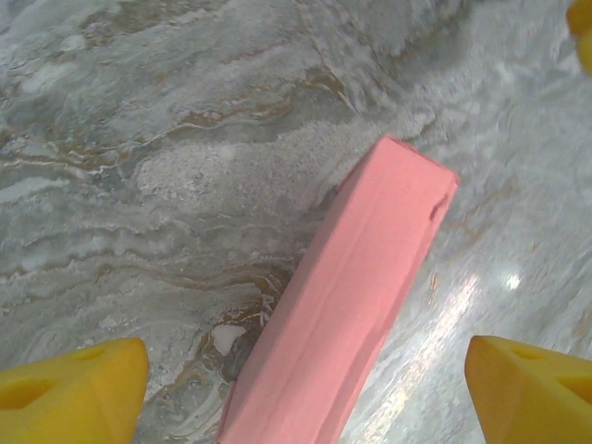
(1) Of pixel <221, 203> and pixel <376, 246>, which sits deeper in the scene?
Options: pixel <221, 203> | pixel <376, 246>
Solution: pixel <221, 203>
(2) Distance of the table near <507, 280> from camera < 40 cm?
Options: No | Yes
Solution: Yes
(3) distance camera pixel <283, 66>
Options: 13.1 cm | 27.6 cm
Solution: 27.6 cm
(4) please estimate depth for pixel <507, 56>
Options: 14.5 cm | 30.2 cm
Solution: 30.2 cm
(5) Who is nearer to the camera, pixel <80, 354> or pixel <523, 144>?
Options: pixel <523, 144> | pixel <80, 354>
Solution: pixel <80, 354>
(6) What's the depth of pixel <340, 52> in this frame?
Options: 46.4 cm | 28.4 cm
Solution: 28.4 cm
